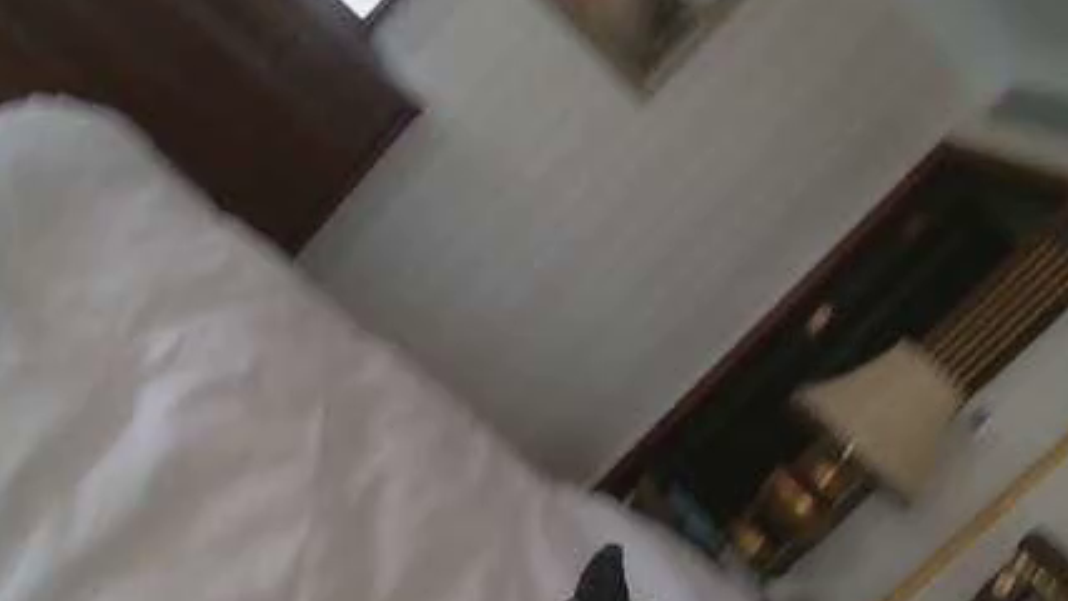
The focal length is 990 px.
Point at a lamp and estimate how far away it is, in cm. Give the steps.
Position in the image: (888, 411)
Edges: (849, 452), (929, 359)
Size in pixels = sqrt((929 - 849)^2 + (452 - 359)^2) = 123 px
Real size: about 32.7 cm
Distance = focal length * real size / size in pixels = 990 * 32.7 / 123 = 263.2 cm
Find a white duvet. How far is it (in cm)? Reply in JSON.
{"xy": [86, 489], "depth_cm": 71.7}
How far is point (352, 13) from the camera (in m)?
3.109
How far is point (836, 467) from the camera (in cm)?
264.9
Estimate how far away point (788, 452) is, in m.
3.754
